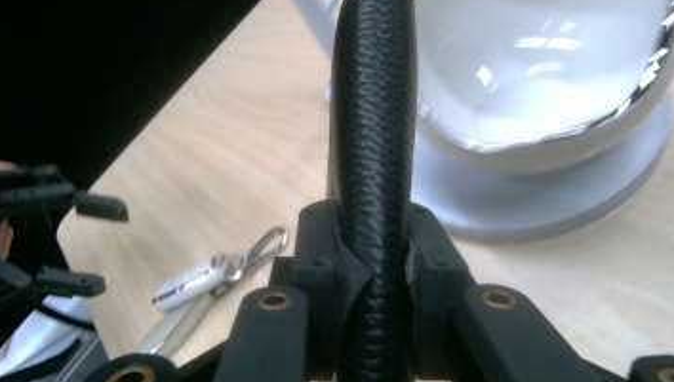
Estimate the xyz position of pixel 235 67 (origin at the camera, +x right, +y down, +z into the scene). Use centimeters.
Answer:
(-12.6, -15.3, 51.3)

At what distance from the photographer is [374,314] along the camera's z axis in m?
0.082

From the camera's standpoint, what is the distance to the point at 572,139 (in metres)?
0.191

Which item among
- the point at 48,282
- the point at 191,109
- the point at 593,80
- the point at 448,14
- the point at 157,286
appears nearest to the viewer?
the point at 593,80

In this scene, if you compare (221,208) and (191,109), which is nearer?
(221,208)

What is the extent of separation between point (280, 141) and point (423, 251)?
0.325m

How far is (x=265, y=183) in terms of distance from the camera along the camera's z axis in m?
0.371

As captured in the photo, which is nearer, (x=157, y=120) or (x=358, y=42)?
(x=358, y=42)

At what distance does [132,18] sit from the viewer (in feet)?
2.307

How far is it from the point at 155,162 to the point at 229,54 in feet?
0.566

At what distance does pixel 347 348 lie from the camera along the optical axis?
8.2 cm

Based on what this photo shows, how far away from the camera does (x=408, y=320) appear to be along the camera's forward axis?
0.083 m

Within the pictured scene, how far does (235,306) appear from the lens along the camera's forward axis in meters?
0.311

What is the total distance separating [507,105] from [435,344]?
0.190 m

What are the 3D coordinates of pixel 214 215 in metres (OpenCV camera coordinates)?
(-0.114, 0.023, 0.379)

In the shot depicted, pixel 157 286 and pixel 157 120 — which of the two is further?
pixel 157 120

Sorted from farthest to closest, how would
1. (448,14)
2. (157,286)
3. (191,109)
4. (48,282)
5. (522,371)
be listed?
(191,109) → (157,286) → (48,282) → (448,14) → (522,371)

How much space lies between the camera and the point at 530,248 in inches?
9.43

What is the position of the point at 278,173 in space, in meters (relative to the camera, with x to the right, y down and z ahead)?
(-0.052, -0.015, 0.371)

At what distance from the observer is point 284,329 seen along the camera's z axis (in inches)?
2.49

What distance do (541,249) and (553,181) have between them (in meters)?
0.040

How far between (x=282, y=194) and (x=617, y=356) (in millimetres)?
250

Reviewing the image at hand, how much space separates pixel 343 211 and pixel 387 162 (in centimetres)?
1.4
